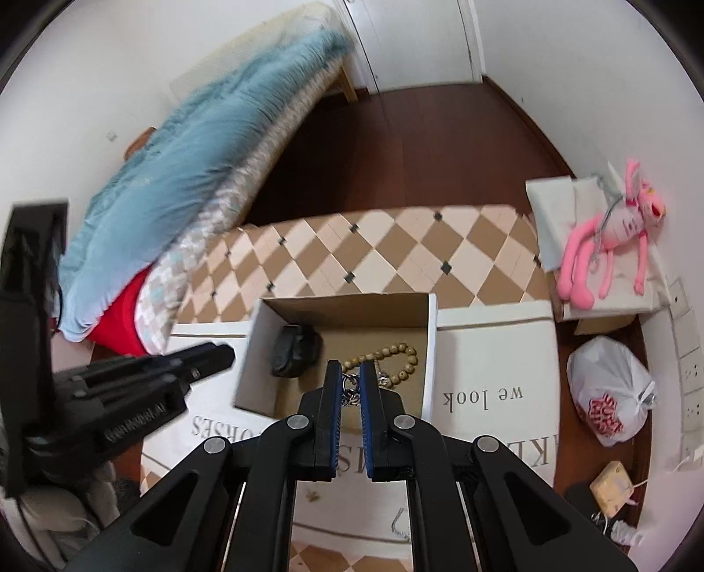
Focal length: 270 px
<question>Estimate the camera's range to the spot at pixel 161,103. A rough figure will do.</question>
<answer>1.55 metres</answer>
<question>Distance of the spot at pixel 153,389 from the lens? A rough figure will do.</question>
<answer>0.09 metres</answer>
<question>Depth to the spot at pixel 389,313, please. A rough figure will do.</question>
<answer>0.26 metres</answer>
